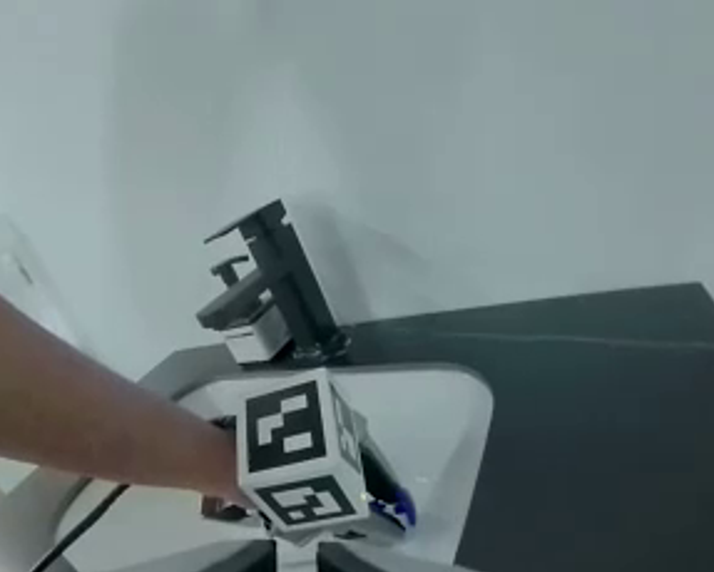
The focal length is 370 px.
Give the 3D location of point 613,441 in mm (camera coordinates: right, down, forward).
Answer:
(155, 85, 193)

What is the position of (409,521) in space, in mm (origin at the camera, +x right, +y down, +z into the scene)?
(55, 214, 306)

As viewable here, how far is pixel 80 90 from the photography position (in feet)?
1.604

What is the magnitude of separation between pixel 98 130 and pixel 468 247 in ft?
1.898

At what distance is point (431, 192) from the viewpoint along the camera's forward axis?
38.3 cm

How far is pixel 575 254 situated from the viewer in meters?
0.349

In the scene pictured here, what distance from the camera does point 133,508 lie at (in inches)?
13.56

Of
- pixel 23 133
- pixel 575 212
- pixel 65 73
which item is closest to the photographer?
pixel 575 212

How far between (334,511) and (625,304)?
1.000 ft

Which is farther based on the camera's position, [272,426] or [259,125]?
[259,125]

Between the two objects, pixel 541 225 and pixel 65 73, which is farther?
pixel 65 73

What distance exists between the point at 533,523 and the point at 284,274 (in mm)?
314

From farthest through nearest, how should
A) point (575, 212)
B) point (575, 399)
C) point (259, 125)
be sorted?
1. point (259, 125)
2. point (575, 212)
3. point (575, 399)

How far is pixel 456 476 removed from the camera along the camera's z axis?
31.8 centimetres

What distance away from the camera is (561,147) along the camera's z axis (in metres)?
0.319

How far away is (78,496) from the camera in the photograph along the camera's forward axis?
32.5cm

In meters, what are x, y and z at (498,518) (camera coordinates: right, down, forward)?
(0.081, 0.122, 0.176)

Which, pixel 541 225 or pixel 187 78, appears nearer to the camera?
pixel 541 225

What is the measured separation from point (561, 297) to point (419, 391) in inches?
6.81

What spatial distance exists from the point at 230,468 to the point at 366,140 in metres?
0.332

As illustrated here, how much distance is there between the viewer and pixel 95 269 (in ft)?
2.226

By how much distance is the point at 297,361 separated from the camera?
0.439 metres

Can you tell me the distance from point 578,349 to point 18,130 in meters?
1.005
